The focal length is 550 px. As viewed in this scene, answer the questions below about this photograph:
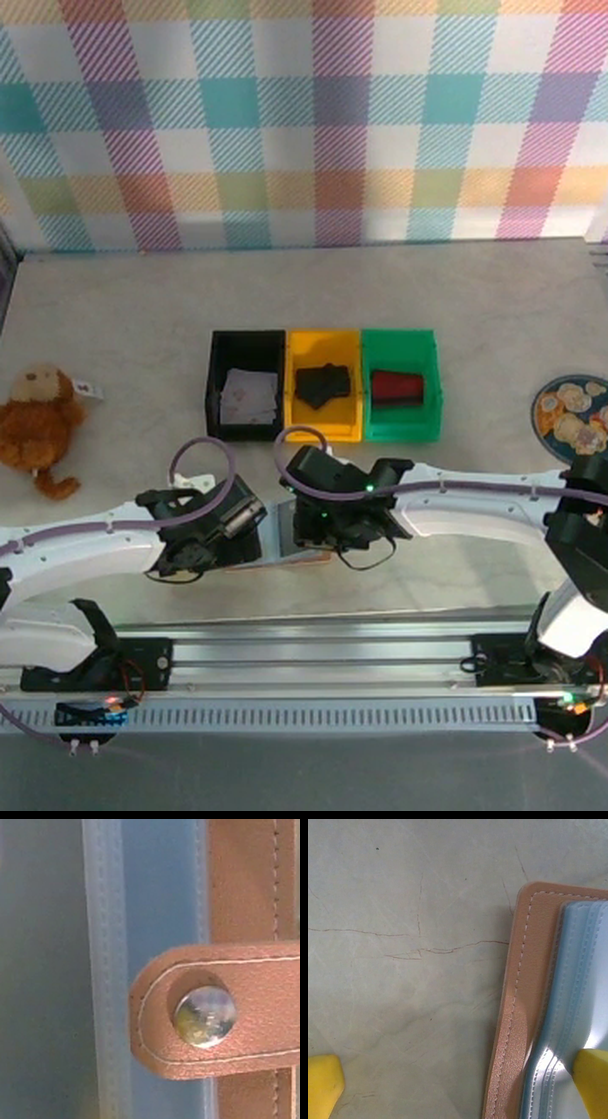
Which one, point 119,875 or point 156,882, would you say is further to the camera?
point 156,882

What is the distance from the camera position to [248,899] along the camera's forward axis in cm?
10.6

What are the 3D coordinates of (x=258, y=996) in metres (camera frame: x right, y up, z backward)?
(0.016, -0.004, -0.087)

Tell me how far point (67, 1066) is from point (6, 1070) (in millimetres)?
20

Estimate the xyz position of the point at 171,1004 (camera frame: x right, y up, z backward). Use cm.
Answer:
(0.3, -0.5, -8.3)

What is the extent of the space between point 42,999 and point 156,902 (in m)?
0.029

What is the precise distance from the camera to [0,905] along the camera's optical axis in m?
0.099

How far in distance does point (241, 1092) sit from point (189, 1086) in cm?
1.1

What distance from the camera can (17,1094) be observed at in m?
0.108

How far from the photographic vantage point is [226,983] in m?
0.085

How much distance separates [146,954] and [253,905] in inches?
0.88

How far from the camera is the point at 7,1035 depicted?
0.106 m

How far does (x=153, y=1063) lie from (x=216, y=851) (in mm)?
43

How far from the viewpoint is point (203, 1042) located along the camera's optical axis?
0.086 m

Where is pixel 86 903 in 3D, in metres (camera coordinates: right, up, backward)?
(-0.010, 0.010, -0.085)

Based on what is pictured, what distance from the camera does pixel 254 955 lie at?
85 mm

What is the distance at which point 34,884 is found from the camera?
9.2 cm

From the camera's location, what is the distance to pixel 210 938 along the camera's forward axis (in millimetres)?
110

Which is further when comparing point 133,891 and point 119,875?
point 133,891
